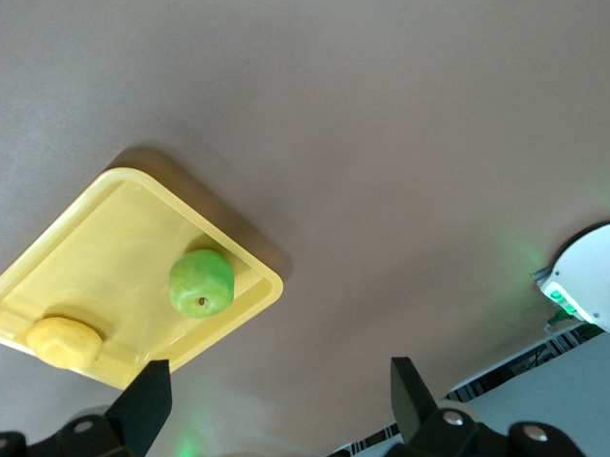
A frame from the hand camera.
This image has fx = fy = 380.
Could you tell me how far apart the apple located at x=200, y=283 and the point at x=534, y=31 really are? ~17.1 in.
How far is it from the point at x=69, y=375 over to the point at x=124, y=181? ~15.5 in.
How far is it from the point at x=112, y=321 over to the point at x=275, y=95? ~15.6 in.
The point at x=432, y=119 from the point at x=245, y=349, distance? ~17.5 in.
